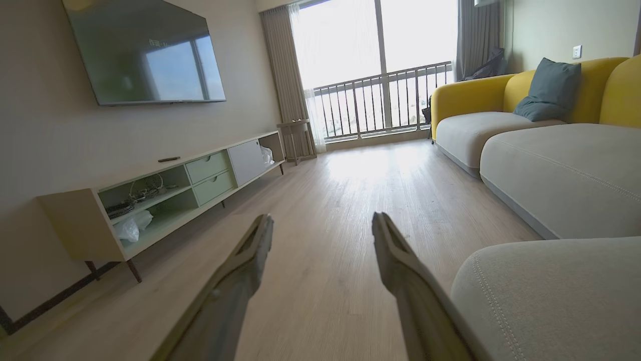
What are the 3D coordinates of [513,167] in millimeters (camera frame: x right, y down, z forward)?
(833, -55, 1057)

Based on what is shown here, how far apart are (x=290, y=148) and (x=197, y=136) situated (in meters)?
1.389

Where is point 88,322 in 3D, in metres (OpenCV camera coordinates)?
(-0.954, 0.585, 0.977)

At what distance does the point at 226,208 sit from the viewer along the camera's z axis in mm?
1961

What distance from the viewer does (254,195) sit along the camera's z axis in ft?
7.028

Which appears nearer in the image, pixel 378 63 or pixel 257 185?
pixel 257 185

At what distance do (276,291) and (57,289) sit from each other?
1.124 meters

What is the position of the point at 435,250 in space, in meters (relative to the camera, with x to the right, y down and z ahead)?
(0.469, 0.286, 1.001)

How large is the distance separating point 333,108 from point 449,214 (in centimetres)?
262.7

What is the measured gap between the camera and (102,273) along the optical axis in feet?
4.322

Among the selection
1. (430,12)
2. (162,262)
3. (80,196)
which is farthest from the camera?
(430,12)

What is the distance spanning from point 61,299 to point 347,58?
11.475 ft

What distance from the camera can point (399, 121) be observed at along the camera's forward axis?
3.383 metres

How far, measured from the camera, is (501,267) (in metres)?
0.402

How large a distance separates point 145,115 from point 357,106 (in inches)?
101.49

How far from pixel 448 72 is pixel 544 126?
206.1 cm

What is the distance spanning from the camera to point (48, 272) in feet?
3.658

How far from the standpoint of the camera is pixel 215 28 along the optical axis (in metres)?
2.315

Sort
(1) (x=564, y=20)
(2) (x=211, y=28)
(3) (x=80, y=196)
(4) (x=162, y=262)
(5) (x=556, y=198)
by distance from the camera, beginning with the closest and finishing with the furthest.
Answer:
(5) (x=556, y=198), (3) (x=80, y=196), (4) (x=162, y=262), (1) (x=564, y=20), (2) (x=211, y=28)

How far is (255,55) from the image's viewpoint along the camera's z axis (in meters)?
2.975

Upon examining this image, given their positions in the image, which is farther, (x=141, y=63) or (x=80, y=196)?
(x=141, y=63)

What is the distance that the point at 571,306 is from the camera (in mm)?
295

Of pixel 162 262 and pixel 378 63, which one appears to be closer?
pixel 162 262
